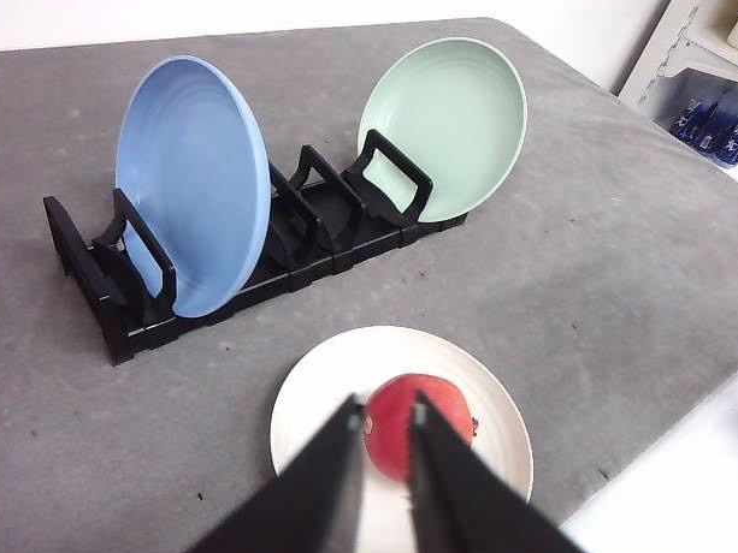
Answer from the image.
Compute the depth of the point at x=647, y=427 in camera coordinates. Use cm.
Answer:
49.4 cm
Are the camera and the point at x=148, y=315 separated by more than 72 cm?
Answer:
no
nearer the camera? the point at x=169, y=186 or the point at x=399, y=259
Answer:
the point at x=169, y=186
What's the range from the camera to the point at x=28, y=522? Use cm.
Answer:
35.0 cm
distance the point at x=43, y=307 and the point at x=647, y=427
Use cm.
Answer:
53.3 cm
